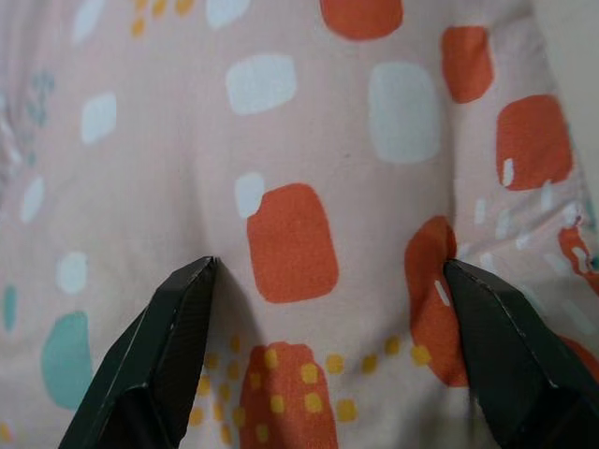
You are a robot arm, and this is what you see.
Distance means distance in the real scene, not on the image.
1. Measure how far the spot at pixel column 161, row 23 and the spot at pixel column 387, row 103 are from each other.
~7.6cm
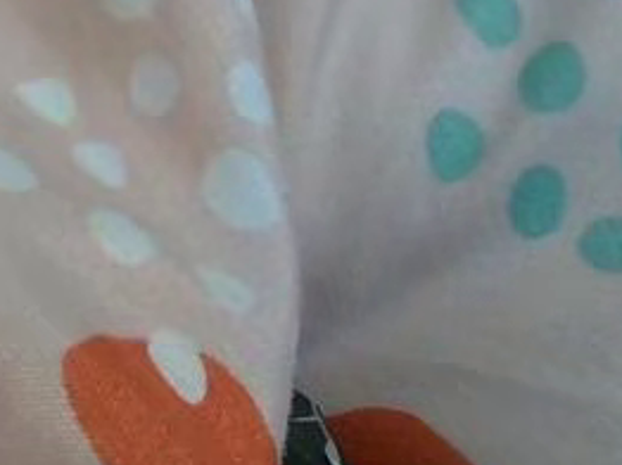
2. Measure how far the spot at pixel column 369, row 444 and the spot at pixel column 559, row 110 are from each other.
~3.7cm
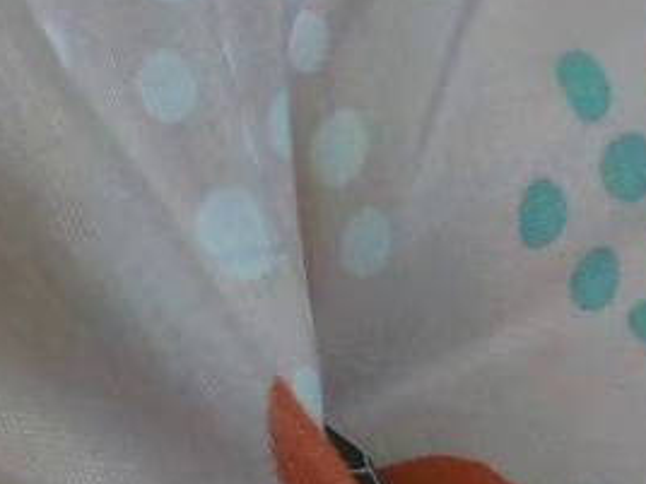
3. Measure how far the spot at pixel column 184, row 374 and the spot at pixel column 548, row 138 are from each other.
~5.5cm
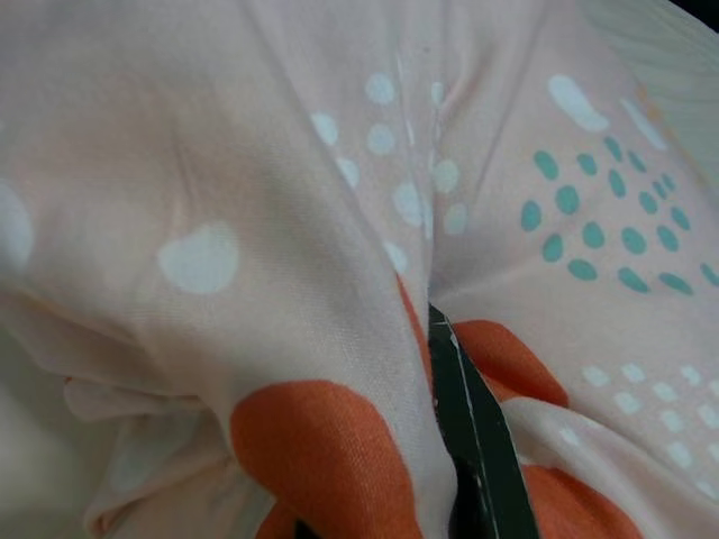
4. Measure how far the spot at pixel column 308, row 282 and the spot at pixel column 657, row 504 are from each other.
~8.8cm
